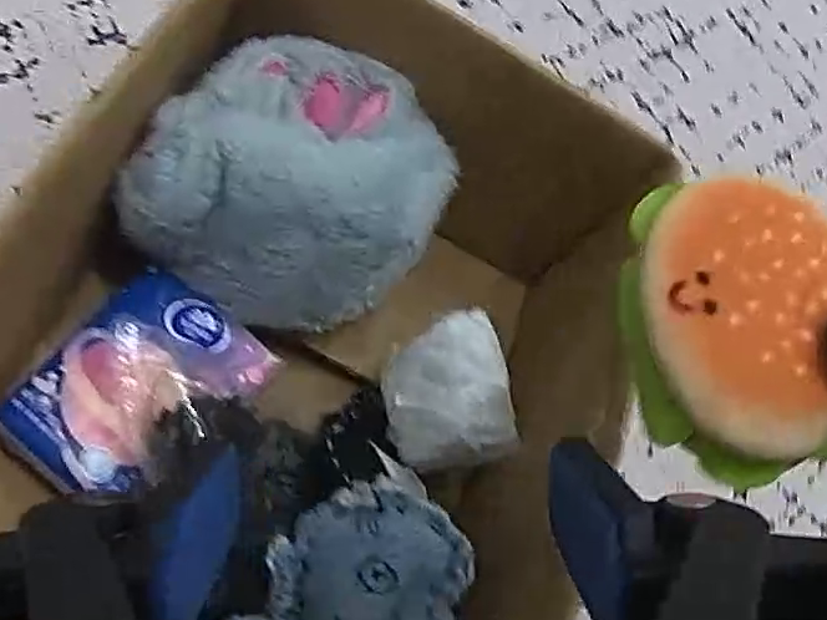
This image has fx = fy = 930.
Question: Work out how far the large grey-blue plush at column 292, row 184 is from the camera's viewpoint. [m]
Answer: The depth is 0.252 meters.

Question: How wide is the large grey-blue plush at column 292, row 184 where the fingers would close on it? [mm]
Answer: 84 millimeters or so.

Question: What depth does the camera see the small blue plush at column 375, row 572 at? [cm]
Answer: Looks like 21.6 centimeters.

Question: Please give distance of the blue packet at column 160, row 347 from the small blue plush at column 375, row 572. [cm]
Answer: About 8.8 centimeters, straight-line.

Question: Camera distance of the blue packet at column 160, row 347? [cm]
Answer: 25.3 centimeters from the camera.

